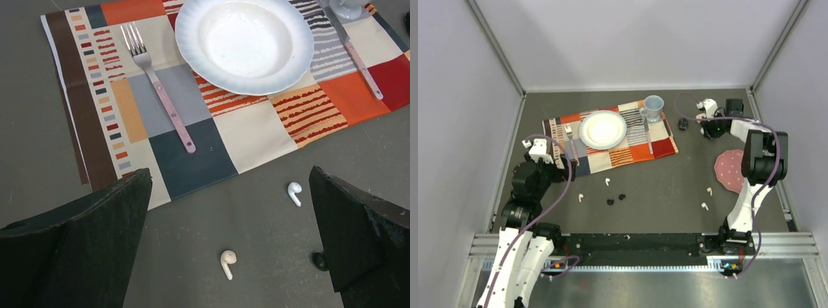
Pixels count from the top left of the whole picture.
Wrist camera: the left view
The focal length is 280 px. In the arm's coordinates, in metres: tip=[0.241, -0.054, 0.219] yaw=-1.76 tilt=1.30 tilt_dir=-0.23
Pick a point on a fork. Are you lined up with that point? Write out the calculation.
Fork: at (164, 104)
Going straight down, the gripper lands at: (205, 224)
Error right in the picture ~ -0.063 m
Error up in the picture ~ 0.153 m
Picture right, in the arm's axes = (cos(yaw), sin(yaw)) = (cos(-1.76), sin(-1.76)) = (-0.188, -0.982)
Picture up, in the arm's axes = (-sin(yaw), cos(yaw)) = (0.982, -0.188)
Move = error right * picture right + error up * picture up = -0.063 * (-0.188, -0.982) + 0.153 * (0.982, -0.188) = (0.162, 0.033) m
Target = tip + move = (0.241, -0.054) + (0.162, 0.033) = (0.403, -0.021) m
Distance to move = sqrt(0.162**2 + 0.033**2) = 0.165 m
Lined up (within 0.02 m)? 0.165 >= 0.02, so no
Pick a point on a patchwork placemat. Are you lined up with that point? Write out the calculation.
Patchwork placemat: at (210, 153)
Going straight down, the gripper lands at: (205, 224)
Error right in the picture ~ 0.004 m
Error up in the picture ~ 0.091 m
Picture right, in the arm's axes = (cos(yaw), sin(yaw)) = (cos(-1.76), sin(-1.76)) = (-0.188, -0.982)
Picture up, in the arm's axes = (-sin(yaw), cos(yaw)) = (0.982, -0.188)
Move = error right * picture right + error up * picture up = 0.004 * (-0.188, -0.982) + 0.091 * (0.982, -0.188) = (0.089, -0.021) m
Target = tip + move = (0.241, -0.054) + (0.089, -0.021) = (0.330, -0.075) m
Distance to move = sqrt(0.089**2 + (-0.021)**2) = 0.091 m
Lined up (within 0.02 m)? 0.091 >= 0.02, so no
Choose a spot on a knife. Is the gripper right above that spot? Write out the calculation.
Knife: at (354, 55)
Going straight down, the gripper lands at: (205, 224)
Error right in the picture ~ 0.244 m
Error up in the picture ~ 0.285 m
Picture right, in the arm's axes = (cos(yaw), sin(yaw)) = (cos(-1.76), sin(-1.76)) = (-0.188, -0.982)
Picture up, in the arm's axes = (-sin(yaw), cos(yaw)) = (0.982, -0.188)
Move = error right * picture right + error up * picture up = 0.244 * (-0.188, -0.982) + 0.285 * (0.982, -0.188) = (0.234, -0.293) m
Target = tip + move = (0.241, -0.054) + (0.234, -0.293) = (0.475, -0.347) m
Distance to move = sqrt(0.234**2 + (-0.293)**2) = 0.375 m
Lined up (within 0.02 m)? 0.375 >= 0.02, so no
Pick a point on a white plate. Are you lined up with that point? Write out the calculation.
White plate: at (203, 12)
Going straight down, the gripper lands at: (205, 224)
Error right in the picture ~ -0.018 m
Error up in the picture ~ 0.305 m
Picture right, in the arm's axes = (cos(yaw), sin(yaw)) = (cos(-1.76), sin(-1.76)) = (-0.188, -0.982)
Picture up, in the arm's axes = (-sin(yaw), cos(yaw)) = (0.982, -0.188)
Move = error right * picture right + error up * picture up = -0.018 * (-0.188, -0.982) + 0.305 * (0.982, -0.188) = (0.303, -0.040) m
Target = tip + move = (0.241, -0.054) + (0.303, -0.040) = (0.544, -0.094) m
Distance to move = sqrt(0.303**2 + (-0.040)**2) = 0.306 m
Lined up (within 0.02 m)? 0.306 >= 0.02, so no
